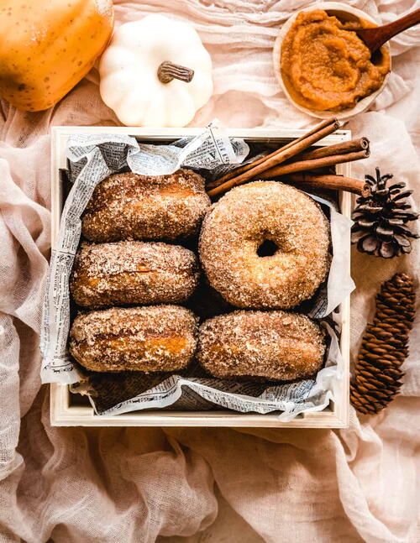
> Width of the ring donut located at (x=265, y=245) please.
8.2 cm
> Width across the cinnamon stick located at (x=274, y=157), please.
0.8 cm
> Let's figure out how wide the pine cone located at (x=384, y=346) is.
3.3 cm
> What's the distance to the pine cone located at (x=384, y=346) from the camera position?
61.2 cm
